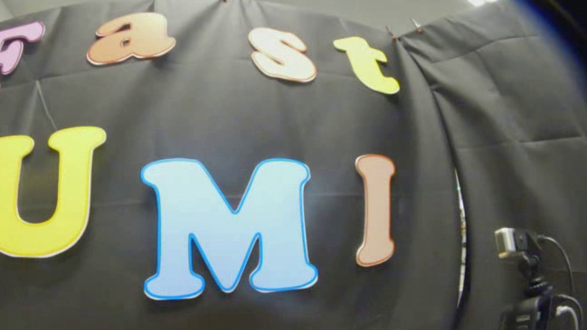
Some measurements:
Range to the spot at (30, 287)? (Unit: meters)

About 0.359 m from the camera.

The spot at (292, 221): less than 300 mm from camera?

No

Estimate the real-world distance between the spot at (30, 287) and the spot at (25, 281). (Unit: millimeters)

I'd say 20 mm.

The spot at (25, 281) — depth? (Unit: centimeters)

Looks like 35.8 cm.

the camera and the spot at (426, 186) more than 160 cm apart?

No

